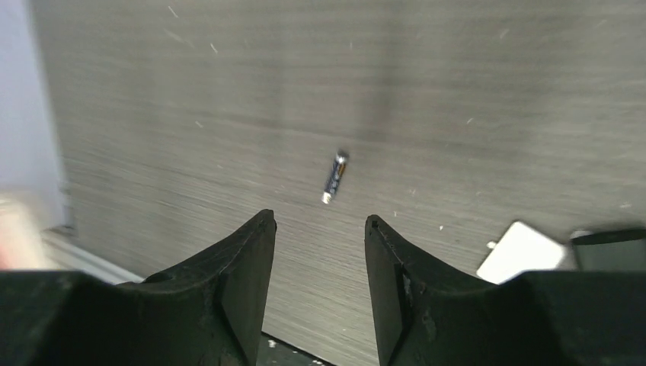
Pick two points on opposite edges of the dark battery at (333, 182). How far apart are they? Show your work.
Real size ~ 4.5 cm
Endpoints: (326, 203), (344, 151)
Apparent size = sqrt((344 - 326)**2 + (203 - 151)**2) = 55 px
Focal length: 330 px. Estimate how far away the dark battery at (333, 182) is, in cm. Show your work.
Depth = focal length * real size / apparent size = 330 * 4.5 / 55 = 27.0 cm
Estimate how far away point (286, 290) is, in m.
0.327
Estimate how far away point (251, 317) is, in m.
0.108
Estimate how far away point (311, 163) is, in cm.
27.4
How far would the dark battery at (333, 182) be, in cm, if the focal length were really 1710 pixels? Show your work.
Depth = focal length * real size / apparent size = 1710 * 4.5 / 55 = 139.9 cm
